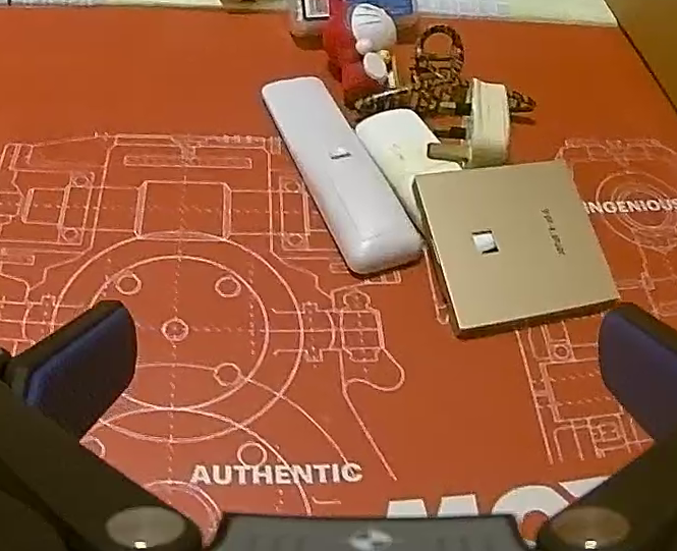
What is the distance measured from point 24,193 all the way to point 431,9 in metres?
0.31

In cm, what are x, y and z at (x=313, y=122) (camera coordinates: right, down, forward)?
(-1.4, -8.5, 41.9)

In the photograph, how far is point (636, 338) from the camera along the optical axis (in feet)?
0.40

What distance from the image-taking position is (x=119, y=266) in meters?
0.36

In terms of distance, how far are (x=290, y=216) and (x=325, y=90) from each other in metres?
0.10

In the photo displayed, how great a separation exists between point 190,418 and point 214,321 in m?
0.05

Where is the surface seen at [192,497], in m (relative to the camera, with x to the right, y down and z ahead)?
(-0.058, 0.091, 0.297)

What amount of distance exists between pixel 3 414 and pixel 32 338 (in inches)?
10.51

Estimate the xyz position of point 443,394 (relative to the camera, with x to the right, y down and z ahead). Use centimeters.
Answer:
(4.6, 5.4, 33.7)

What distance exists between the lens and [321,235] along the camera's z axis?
0.39 metres

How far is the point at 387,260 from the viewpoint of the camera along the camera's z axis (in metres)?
0.37

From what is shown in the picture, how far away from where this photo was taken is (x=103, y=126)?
1.372 feet

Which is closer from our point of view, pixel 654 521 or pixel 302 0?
pixel 654 521

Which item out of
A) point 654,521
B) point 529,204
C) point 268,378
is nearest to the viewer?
point 654,521

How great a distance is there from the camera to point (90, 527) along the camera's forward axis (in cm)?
6.6

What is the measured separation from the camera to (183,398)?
0.32 metres

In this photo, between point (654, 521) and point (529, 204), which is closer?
point (654, 521)

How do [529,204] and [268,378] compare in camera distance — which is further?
[529,204]

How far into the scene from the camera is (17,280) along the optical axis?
34.8 centimetres

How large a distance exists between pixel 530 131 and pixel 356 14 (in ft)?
0.42

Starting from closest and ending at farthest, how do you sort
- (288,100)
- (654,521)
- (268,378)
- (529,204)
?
(654,521)
(268,378)
(529,204)
(288,100)

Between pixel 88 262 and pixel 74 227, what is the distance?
0.02 m

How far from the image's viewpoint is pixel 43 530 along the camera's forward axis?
0.06 metres
